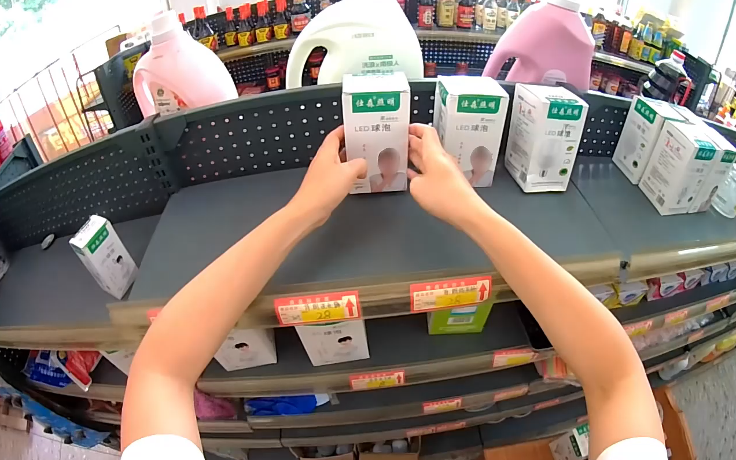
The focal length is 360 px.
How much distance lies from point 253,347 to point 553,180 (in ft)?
1.789

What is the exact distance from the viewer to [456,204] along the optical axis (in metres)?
0.356

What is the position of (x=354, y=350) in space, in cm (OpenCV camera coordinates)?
(-2.5, 19.1, 54.7)

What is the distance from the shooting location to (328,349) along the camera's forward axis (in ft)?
1.775

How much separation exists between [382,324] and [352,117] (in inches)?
13.99

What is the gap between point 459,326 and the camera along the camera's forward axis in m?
0.593

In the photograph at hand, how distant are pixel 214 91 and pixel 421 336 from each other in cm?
58.4

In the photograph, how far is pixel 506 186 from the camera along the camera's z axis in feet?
1.757

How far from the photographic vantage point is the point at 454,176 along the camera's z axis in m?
0.368

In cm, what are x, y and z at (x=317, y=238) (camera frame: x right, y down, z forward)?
(-6.9, 1.1, 48.5)

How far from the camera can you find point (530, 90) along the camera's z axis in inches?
17.29

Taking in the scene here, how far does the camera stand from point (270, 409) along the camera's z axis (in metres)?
0.747

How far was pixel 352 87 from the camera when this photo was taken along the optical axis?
0.408 metres

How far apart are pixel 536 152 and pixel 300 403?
0.715m

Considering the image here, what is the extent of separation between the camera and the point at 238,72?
1.690 metres

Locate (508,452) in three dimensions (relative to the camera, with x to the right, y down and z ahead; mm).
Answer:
(427, 689, 887)

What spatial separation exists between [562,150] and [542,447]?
993 mm
